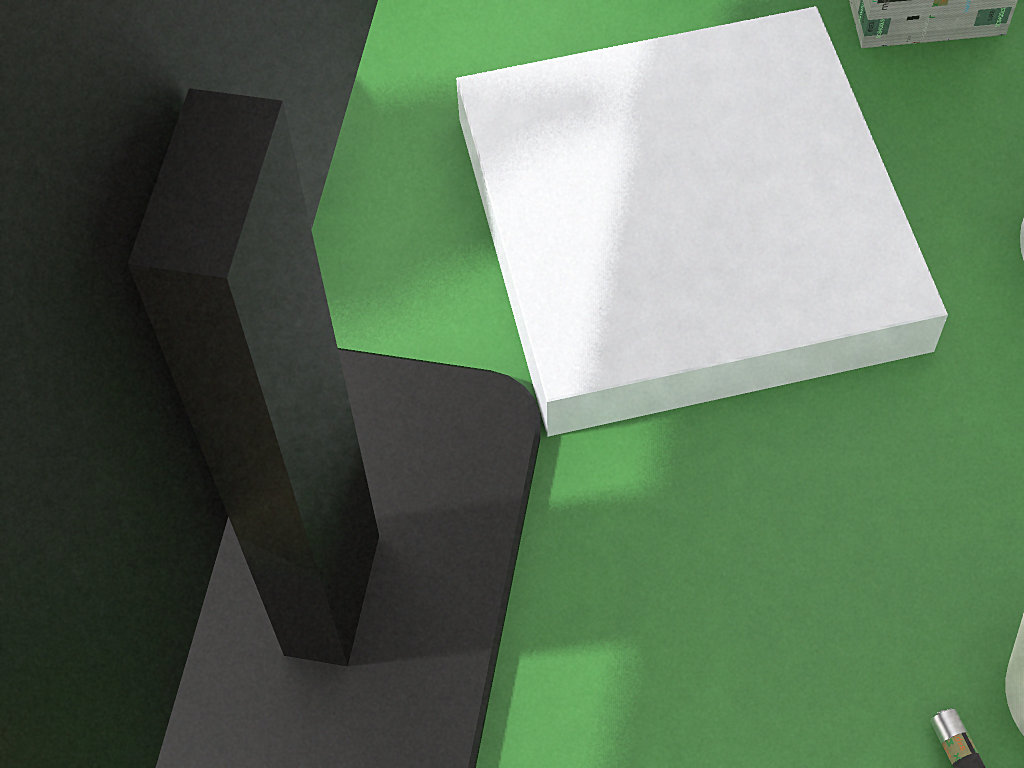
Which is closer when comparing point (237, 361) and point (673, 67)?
point (237, 361)

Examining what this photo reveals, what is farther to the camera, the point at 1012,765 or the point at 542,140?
the point at 542,140

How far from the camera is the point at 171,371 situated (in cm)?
46.0

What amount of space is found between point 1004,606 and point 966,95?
0.252 m

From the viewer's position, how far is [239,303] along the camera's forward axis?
42.6 centimetres

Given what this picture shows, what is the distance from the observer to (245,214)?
421 millimetres

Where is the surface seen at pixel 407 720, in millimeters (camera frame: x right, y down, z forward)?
(-39, 125, 636)

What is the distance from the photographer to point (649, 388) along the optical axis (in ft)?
2.256

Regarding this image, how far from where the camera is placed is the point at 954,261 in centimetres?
74.1

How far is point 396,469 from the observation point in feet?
2.254

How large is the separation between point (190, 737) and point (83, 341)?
0.277 m

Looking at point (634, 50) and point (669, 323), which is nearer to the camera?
point (669, 323)

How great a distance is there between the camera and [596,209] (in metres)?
0.722

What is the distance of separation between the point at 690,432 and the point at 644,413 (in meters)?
0.020

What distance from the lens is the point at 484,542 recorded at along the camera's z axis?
670 mm

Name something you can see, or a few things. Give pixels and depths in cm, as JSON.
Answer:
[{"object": "battery", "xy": [956, 740], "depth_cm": 62.6}]

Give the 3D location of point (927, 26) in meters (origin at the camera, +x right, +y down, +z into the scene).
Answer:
(0.193, -0.166, 0.791)

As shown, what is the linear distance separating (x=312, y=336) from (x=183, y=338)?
0.072 metres
